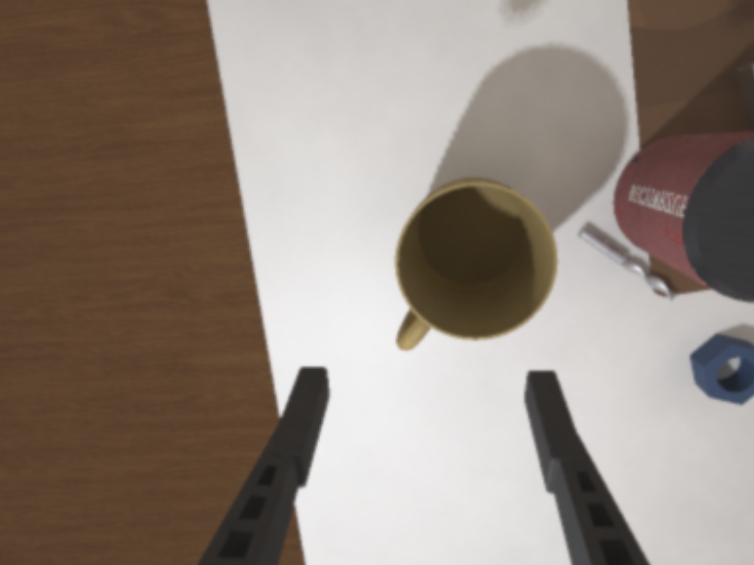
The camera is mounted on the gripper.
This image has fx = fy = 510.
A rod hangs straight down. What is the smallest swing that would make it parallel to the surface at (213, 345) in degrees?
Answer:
~90°
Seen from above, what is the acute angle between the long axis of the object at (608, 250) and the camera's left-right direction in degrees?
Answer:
~33°
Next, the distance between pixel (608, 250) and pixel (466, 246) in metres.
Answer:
~0.090 m
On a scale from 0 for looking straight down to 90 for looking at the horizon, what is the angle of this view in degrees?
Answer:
~17°
